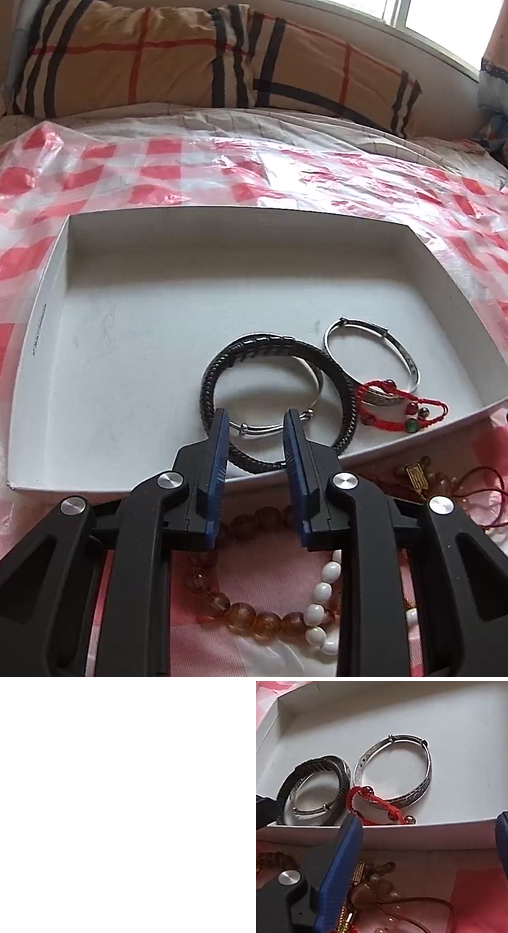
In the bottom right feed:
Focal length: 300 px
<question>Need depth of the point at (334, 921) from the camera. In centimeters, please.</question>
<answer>8.5</answer>
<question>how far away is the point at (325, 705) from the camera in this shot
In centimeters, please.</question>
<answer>33.8</answer>
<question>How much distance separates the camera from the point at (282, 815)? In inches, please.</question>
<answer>10.1</answer>
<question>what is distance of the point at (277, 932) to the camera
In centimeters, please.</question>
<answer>6.6</answer>
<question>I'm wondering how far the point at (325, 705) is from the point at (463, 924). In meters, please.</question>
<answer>0.290</answer>
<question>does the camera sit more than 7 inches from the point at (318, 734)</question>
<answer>yes</answer>
